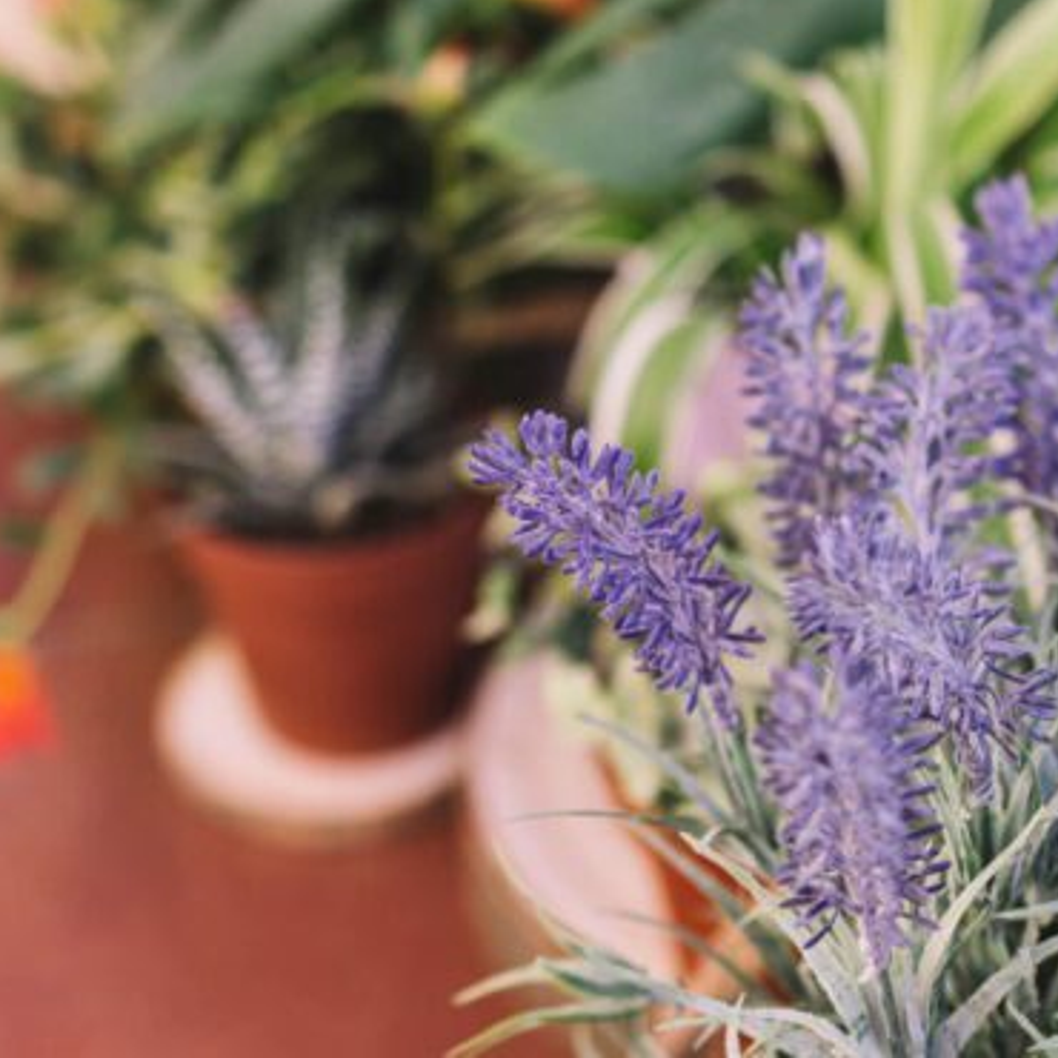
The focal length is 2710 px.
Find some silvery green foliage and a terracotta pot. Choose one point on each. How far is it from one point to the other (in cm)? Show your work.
Silvery green foliage: at (310, 393), depth ≈ 103.3 cm
Terracotta pot: at (347, 624), depth ≈ 102.7 cm
Difference across the image ≈ 8.9 cm
Depth difference = 103.3 − 102.7 = 0.6 cm
Straight-line distance = √(difference across the image² + depth difference²) = √(8.9² + 0.6²) = 8.9 cm
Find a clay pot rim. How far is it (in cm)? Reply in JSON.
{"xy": [338, 544], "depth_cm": 103.0}
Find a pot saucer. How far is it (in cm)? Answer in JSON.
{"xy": [287, 770], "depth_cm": 107.5}
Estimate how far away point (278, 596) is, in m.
1.017
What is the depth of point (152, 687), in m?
1.140
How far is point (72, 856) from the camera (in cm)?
105.5
